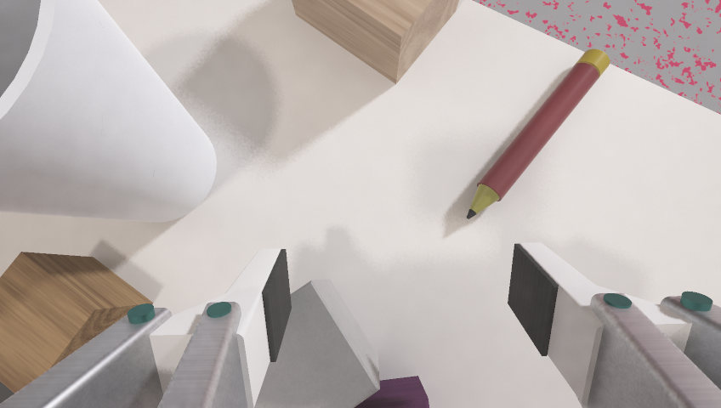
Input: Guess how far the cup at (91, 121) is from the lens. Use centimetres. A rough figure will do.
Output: ~9 centimetres
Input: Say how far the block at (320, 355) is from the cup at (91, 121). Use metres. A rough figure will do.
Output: ~0.08 metres
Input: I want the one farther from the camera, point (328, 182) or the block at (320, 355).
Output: point (328, 182)
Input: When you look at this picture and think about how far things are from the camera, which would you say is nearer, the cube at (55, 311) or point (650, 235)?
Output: the cube at (55, 311)
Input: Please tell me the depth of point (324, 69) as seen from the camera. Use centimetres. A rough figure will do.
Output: ~18 centimetres
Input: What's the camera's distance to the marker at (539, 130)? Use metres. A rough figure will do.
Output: ~0.16 metres
